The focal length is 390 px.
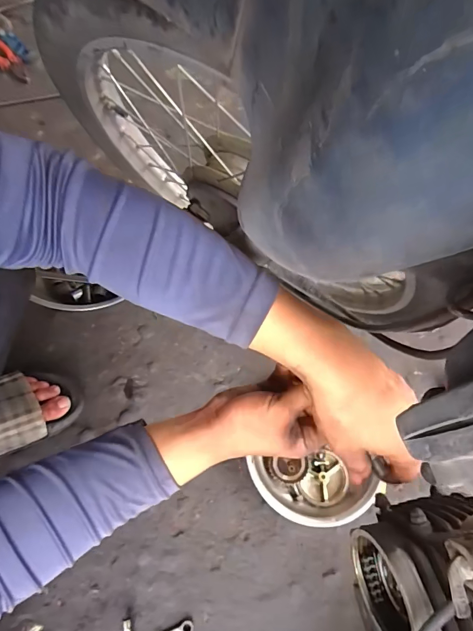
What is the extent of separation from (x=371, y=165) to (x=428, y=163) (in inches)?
0.61

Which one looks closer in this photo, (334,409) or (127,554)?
(334,409)

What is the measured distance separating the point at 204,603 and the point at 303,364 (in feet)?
1.50

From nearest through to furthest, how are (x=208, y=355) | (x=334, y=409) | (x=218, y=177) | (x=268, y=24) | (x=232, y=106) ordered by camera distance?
(x=268, y=24), (x=334, y=409), (x=232, y=106), (x=218, y=177), (x=208, y=355)

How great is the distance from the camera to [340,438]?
28.0cm

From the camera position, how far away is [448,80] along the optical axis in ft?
0.27

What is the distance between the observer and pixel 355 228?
0.13 metres

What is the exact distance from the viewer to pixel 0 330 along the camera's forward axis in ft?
1.07

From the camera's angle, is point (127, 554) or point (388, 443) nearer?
point (388, 443)

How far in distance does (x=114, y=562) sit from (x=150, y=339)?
1.128 ft

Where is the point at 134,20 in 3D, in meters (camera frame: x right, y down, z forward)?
(-0.067, -0.192, 0.259)

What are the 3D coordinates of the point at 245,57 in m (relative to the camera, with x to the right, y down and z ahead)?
(0.003, -0.095, 0.146)

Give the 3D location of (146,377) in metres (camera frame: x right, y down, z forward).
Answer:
(-0.153, 0.107, 0.659)

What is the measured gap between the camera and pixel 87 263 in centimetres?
28.3

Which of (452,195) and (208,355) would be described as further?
(208,355)

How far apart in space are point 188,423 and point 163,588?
33.9 cm

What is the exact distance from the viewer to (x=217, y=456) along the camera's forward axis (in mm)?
341

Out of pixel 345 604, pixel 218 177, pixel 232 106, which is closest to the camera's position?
pixel 232 106

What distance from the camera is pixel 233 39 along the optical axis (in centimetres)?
14.3

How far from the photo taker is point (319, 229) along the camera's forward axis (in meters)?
0.15

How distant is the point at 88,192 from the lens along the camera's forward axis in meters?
0.26

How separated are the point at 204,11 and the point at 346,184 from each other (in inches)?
3.41

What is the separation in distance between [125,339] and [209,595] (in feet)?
1.34
